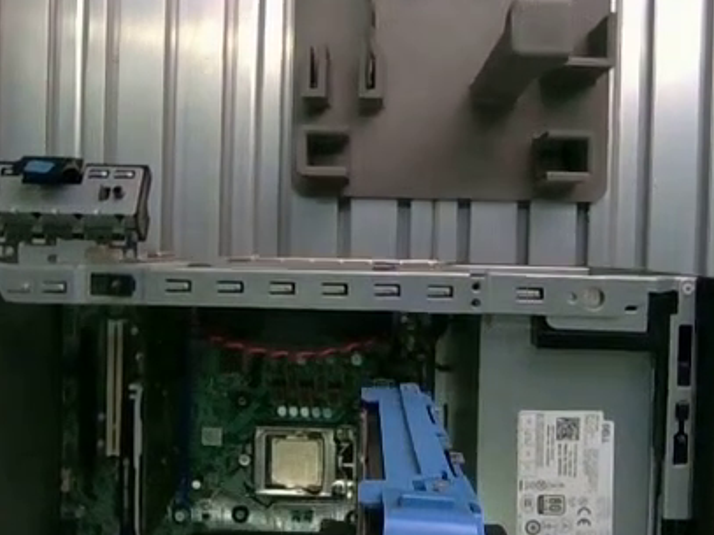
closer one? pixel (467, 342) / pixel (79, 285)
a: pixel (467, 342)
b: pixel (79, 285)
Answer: b
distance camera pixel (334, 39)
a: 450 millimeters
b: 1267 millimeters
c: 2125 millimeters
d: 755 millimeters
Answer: a
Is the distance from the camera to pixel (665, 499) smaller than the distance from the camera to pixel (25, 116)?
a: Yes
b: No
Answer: a
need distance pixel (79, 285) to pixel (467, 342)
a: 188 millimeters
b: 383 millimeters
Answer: a
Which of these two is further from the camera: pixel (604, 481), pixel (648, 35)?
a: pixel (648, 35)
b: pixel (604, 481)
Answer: a
